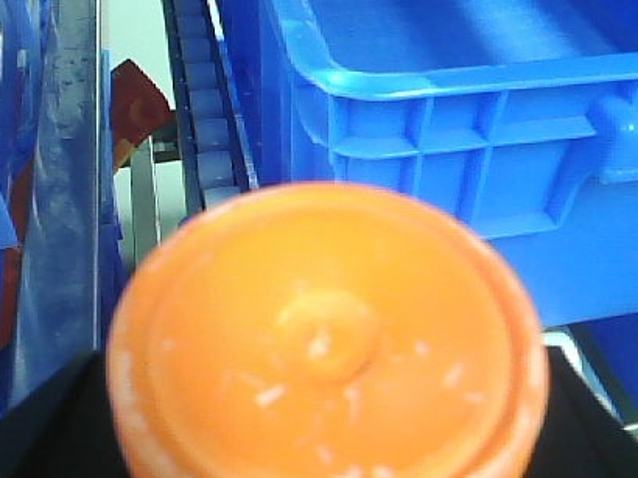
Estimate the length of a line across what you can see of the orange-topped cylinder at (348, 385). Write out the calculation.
Real span ≈ 4.6 cm
Edges: (109, 385), (545, 385)
Span in pixels = 545 - 109 = 436 px
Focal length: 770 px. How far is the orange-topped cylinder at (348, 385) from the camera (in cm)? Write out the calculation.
Depth = focal length * real span / span in pixels = 770 * 4.6 / 436 = 8.1 cm
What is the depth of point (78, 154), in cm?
44.4
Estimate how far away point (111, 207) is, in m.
0.423
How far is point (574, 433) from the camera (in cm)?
8.9
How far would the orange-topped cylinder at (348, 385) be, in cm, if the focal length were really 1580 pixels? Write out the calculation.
Depth = focal length * real span / span in pixels = 1580 * 4.6 / 436 = 16.7 cm
